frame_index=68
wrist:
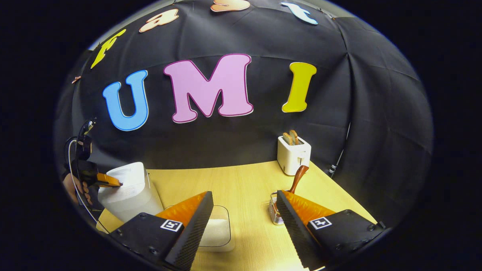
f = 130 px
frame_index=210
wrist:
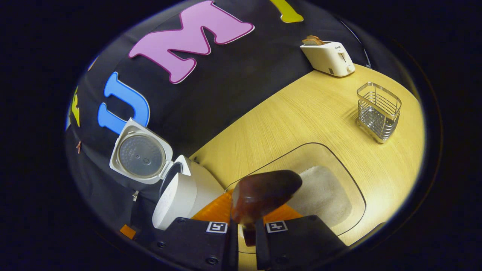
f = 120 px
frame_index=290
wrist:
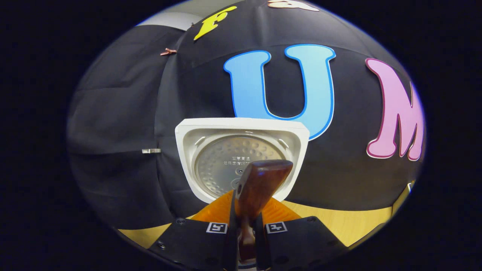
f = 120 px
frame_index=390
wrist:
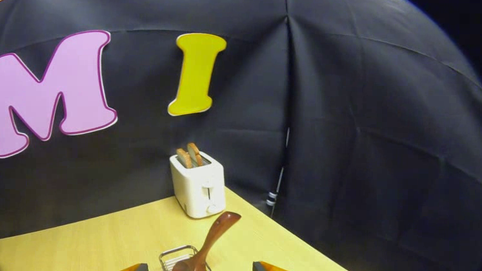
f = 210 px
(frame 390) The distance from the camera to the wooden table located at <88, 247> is 14.3in.
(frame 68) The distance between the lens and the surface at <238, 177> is 24.1in.
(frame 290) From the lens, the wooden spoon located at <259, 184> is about 2.5in away.
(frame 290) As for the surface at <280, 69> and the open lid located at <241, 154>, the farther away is the surface at <280, 69>.
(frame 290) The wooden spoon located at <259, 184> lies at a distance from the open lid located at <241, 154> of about 5.4in.
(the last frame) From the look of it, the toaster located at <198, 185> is 21.3in from the camera.
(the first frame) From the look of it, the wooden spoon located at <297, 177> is 13.8in from the camera.
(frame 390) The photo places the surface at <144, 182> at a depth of 23.8in.
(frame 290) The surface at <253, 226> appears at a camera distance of 2.9in.
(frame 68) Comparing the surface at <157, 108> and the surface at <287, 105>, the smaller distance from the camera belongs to the surface at <157, 108>.
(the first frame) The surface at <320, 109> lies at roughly 23.8in from the camera.
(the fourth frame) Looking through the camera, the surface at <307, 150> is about 28.8in away.
